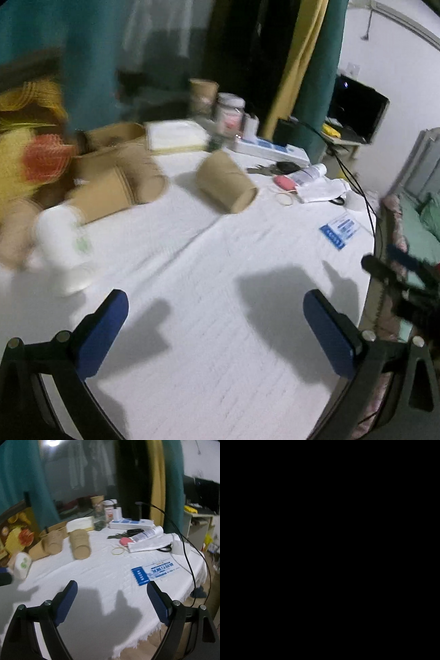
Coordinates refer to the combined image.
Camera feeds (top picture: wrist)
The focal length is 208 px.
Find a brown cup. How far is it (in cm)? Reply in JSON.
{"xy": [226, 186], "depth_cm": 29.6}
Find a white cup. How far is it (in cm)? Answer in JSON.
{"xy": [64, 251], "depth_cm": 17.1}
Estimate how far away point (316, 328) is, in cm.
9.0
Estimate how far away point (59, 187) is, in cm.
26.4
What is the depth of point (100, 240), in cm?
25.0
